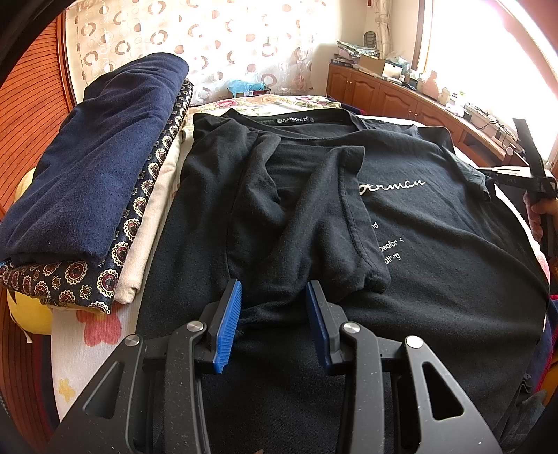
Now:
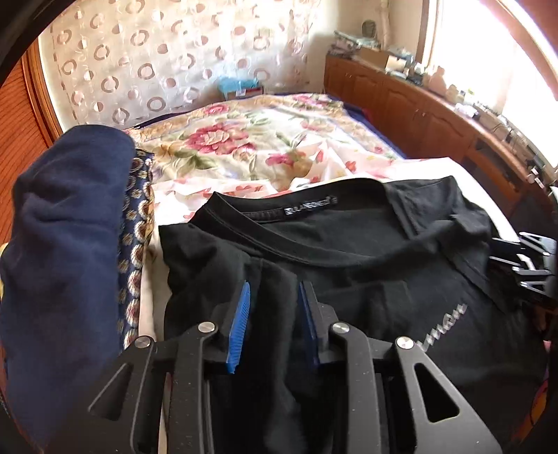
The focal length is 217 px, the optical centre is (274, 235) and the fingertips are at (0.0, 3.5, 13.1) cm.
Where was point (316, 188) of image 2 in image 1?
[299, 113]
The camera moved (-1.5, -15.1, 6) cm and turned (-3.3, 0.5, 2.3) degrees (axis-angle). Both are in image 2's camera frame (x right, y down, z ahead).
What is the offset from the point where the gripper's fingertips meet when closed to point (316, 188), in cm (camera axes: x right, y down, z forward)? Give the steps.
Same point in image 1: (299, 113)
Lens distortion: too large to triangulate
Depth by eye ≈ 21.3 cm
Right of the camera ≈ 4.3 cm
Down from the camera ≈ -4.8 cm
Offset = (right, down, depth) - fingertips = (4.3, -4.8, 21.3) - (0.0, 3.5, 13.1) = (4.3, -8.3, 8.2) cm
Would the fingertips close on that exact spot? no
